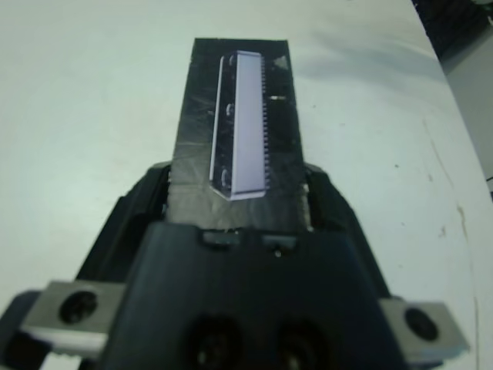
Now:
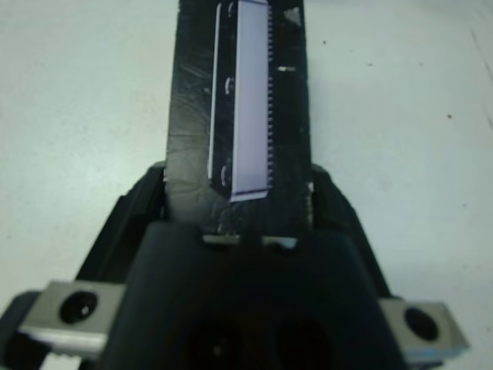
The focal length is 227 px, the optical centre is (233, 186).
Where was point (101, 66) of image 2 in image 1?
[180, 86]
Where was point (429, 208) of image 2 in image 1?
[361, 205]
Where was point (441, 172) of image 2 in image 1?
[373, 188]
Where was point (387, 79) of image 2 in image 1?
[344, 131]
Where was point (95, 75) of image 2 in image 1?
[176, 89]
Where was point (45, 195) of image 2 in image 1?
[129, 133]
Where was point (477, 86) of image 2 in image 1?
[411, 149]
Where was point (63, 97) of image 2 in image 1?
[156, 93]
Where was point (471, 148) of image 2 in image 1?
[399, 181]
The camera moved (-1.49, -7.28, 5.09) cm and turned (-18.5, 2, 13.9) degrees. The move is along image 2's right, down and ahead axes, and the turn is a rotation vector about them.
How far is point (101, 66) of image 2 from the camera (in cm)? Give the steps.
Same point in image 1: (180, 86)
Lens distortion: small
Corrected for the turn = (180, 86) rotated by (18.5, -2, -13.9) degrees = (121, 1)
Shift in y = 1 - 66 = -65 px
Pixels from centre = 1 - 186 = -185 px
Depth = (focal length * move down - pixels from centre * move ahead) / shift = (227 * (-7.28) - (-185) * 5.09) / (-65) = (-1652.56 - (-941.65)) / (-65) = -710.91 / (-65) = 10.9 cm
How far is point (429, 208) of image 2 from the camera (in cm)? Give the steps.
Same point in image 1: (361, 205)
Lens distortion: small
Corrected for the turn = (361, 205) rotated by (18.5, -2, -13.9) degrees = (348, 100)
Shift in y = 100 - 208 = -108 px
Pixels from centre = 100 - 186 = -86 px
Depth = (focal length * move down - pixels from centre * move ahead) / shift = (227 * (-7.28) - (-86) * 5.09) / (-108) = (-1652.56 - (-437.74)) / (-108) = -1214.82 / (-108) = 11.2 cm
